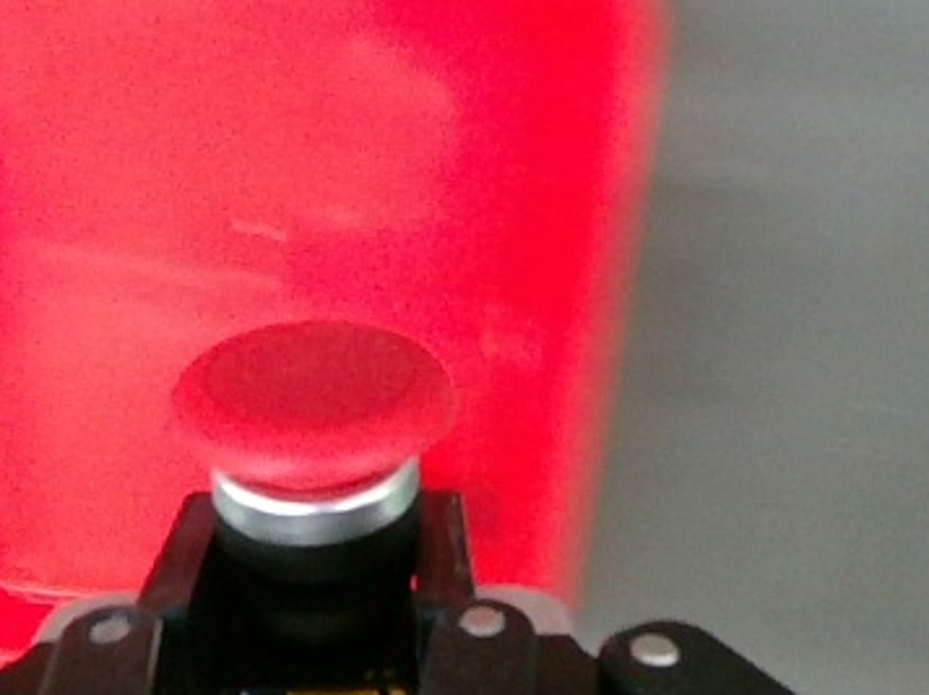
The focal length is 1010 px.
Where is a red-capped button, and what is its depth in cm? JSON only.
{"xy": [295, 407], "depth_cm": 13.4}
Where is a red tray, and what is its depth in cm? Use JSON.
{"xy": [110, 128], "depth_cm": 35.0}
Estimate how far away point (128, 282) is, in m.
0.38
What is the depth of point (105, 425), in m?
0.40
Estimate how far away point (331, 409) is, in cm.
13.3
